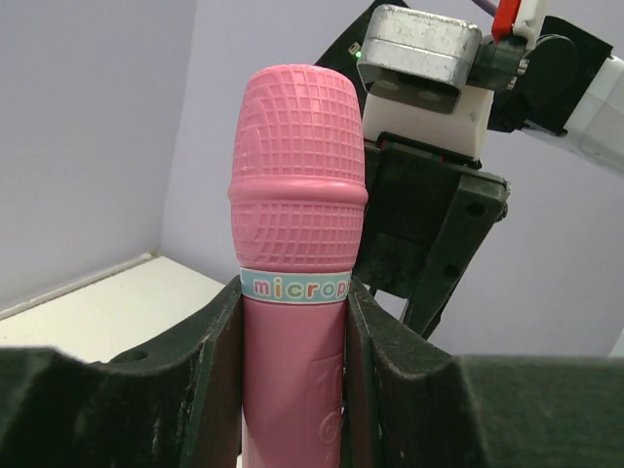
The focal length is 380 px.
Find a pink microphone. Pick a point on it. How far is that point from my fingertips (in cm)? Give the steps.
Where the fingertips would meet: at (298, 286), depth: about 14.9 cm
Pink microphone: at (297, 194), depth: about 10.4 cm
Forward = object depth - fingertip depth = 10.4 - 14.9 = -4.5 cm
Right of the fingertips: about 0.2 cm
Down from the fingertips: about -3.1 cm
Total distance = sqrt(forward^2 + right^2 + down^2) = sqrt((-4.5)^2 + 0.2^2 + (-3.1)^2) = 5.5 cm
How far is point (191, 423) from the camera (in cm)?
7.3
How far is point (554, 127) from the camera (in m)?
0.242
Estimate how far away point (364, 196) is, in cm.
11.6
